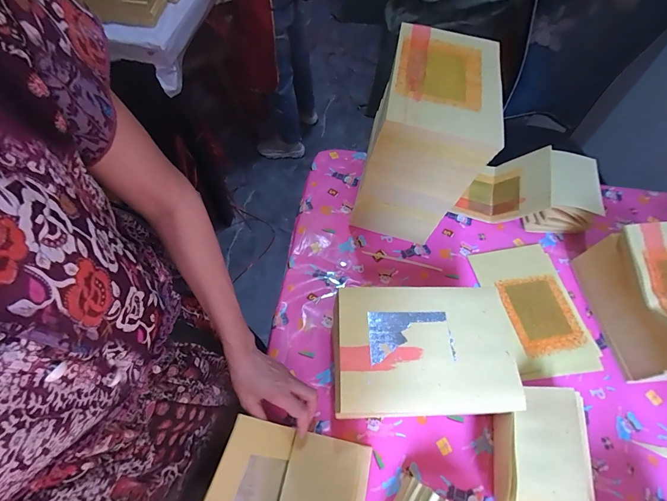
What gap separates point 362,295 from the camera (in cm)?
48.1

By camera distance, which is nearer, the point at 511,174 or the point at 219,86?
the point at 511,174

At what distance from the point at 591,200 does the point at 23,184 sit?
787mm

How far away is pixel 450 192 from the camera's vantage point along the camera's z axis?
55.5 centimetres

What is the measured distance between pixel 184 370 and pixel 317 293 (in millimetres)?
282

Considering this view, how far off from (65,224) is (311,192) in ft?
1.903

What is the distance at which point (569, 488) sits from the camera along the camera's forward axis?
44.2cm

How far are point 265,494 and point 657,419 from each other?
2.037ft

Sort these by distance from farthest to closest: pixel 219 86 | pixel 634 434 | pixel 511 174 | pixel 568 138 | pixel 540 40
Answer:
pixel 219 86
pixel 568 138
pixel 540 40
pixel 511 174
pixel 634 434

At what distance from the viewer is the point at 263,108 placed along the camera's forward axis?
1.612 meters

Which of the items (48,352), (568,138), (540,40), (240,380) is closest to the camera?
(48,352)

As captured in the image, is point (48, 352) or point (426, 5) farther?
point (426, 5)

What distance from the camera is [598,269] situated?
24.44 inches

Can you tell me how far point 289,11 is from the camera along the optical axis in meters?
1.289

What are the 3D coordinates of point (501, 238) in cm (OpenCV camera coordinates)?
(34.6, -2.4, 71.2)

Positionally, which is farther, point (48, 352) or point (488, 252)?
point (488, 252)

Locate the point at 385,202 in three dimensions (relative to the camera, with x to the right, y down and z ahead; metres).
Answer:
(0.094, -0.086, 0.623)

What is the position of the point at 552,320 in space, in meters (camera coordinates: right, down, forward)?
(0.395, 0.126, 0.623)

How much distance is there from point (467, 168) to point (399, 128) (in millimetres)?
119

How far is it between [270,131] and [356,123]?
57.5cm

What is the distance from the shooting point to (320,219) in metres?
0.719

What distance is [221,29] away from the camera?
144.0 cm

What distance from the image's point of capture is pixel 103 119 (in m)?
0.263
